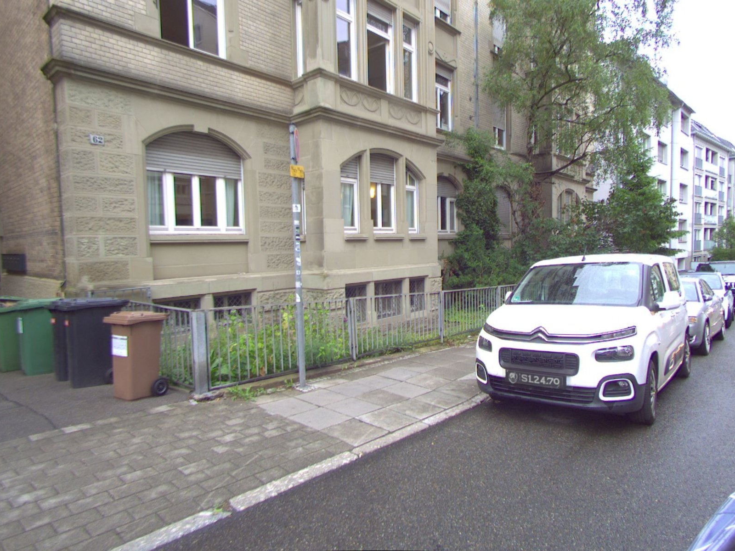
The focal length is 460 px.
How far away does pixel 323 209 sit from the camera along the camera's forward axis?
9674mm

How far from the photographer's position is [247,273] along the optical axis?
9482 mm

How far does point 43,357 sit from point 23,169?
4631 mm

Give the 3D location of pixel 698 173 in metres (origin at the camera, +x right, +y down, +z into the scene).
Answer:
(33.64, -9.96, 45.49)

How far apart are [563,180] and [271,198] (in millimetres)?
14393

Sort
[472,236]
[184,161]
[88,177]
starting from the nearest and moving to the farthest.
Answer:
1. [88,177]
2. [184,161]
3. [472,236]

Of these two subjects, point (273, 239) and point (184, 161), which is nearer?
point (184, 161)

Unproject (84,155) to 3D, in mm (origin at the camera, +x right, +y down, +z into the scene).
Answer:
(-4439, -1808, 7251)

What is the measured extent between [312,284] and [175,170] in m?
3.46

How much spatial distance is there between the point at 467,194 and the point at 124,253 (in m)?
11.3

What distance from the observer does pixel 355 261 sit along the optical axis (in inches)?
407

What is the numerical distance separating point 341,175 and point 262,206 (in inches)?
72.3

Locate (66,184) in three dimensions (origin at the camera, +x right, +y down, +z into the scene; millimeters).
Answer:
(-4745, -1389, 7299)

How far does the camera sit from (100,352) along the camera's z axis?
5.77 meters

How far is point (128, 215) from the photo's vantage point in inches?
305

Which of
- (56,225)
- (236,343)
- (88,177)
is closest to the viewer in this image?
(236,343)

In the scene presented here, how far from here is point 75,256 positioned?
721 centimetres

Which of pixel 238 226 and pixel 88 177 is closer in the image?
pixel 88 177

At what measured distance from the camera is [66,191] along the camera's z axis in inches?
287

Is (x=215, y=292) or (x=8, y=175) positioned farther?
(x=8, y=175)

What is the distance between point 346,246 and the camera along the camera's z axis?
1011cm

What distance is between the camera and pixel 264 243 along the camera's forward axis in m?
9.74

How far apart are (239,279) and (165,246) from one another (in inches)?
60.5
